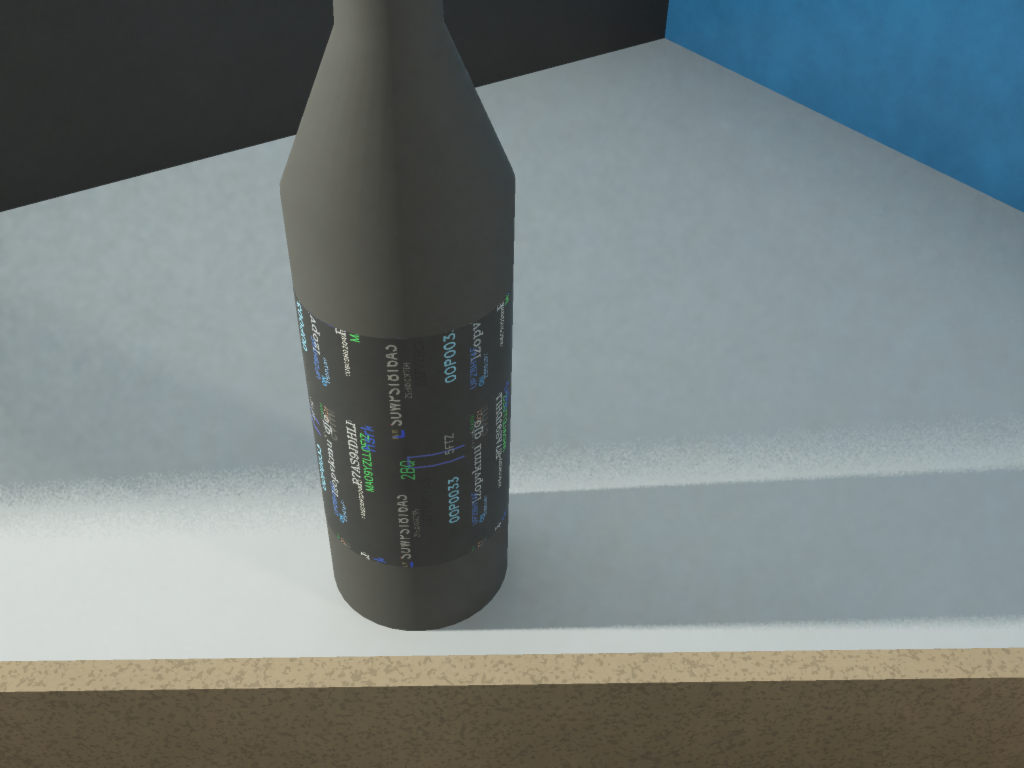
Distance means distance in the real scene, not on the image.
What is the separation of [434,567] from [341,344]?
0.109 metres

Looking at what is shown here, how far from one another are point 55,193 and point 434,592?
1.460 feet

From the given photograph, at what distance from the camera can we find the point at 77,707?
0.208m

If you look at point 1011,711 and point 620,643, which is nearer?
point 1011,711

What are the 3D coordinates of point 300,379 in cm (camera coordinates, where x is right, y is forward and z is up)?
(-11.2, 54.8, 0.2)

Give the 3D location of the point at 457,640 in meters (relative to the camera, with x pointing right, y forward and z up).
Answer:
(-0.022, 0.420, -0.104)

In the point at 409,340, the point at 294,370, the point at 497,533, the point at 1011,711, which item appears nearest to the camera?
the point at 1011,711

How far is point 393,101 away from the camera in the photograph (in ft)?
0.966

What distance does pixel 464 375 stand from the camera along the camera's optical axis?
346mm

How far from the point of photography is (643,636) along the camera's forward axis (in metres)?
0.423

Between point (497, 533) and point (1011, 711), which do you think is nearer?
point (1011, 711)

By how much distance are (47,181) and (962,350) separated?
1.905ft

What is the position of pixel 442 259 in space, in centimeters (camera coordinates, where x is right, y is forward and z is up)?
(-2.1, 31.3, 3.8)

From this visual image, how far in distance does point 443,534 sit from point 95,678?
19.2cm

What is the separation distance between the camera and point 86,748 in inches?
8.55

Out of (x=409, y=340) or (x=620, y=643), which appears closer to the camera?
(x=409, y=340)

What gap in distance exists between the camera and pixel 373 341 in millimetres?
330

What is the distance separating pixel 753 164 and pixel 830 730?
0.583 m

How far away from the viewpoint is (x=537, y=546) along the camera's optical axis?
46.0 cm

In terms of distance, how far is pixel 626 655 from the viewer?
21.3 cm

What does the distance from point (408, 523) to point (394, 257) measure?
0.116 metres

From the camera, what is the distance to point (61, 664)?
20.9 centimetres

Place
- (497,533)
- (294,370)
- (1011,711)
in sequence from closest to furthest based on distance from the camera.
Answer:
(1011,711), (497,533), (294,370)
